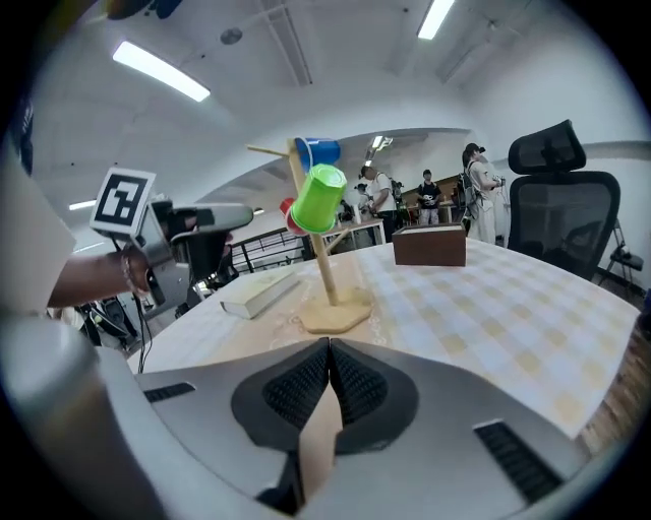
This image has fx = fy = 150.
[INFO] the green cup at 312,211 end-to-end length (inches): 3.8
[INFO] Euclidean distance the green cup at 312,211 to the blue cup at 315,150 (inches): 5.2
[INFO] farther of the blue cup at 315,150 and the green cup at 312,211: blue cup
